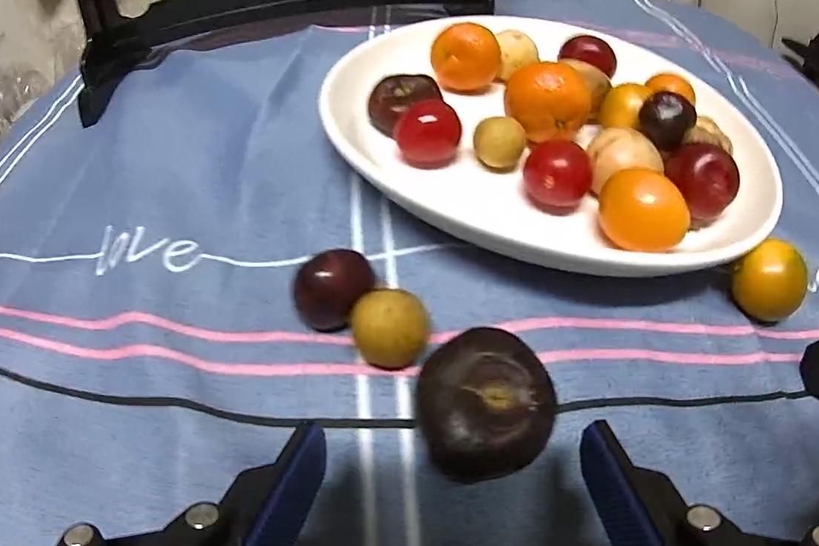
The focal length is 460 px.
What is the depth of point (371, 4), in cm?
32.6
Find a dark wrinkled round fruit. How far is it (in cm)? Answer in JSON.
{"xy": [486, 393], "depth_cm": 13.1}
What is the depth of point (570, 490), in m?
0.135
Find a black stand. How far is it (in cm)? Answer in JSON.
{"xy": [122, 44], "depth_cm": 28.2}
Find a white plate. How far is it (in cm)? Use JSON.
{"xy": [544, 242], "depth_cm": 14.7}
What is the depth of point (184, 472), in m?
0.127
